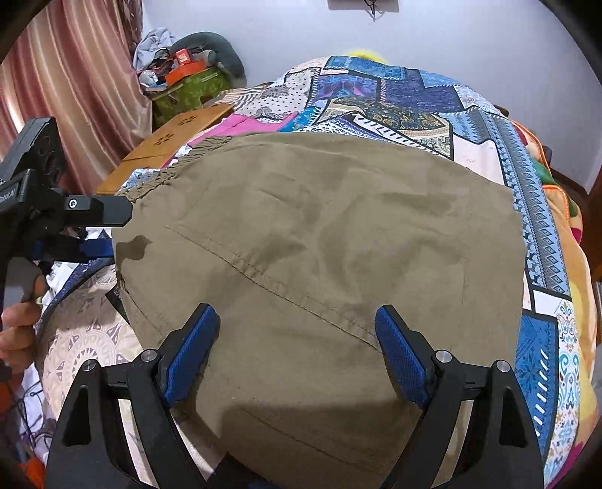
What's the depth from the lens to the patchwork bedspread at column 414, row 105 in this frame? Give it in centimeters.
~41.2 centimeters.
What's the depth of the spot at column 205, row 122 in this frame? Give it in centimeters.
~65.7 centimeters.
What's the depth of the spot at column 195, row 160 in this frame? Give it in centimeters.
~20.2 centimeters.
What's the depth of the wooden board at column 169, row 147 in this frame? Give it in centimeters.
~58.6 centimeters.
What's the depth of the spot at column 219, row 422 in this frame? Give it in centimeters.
~7.7 centimeters.
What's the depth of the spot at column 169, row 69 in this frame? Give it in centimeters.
~113.2 centimeters.
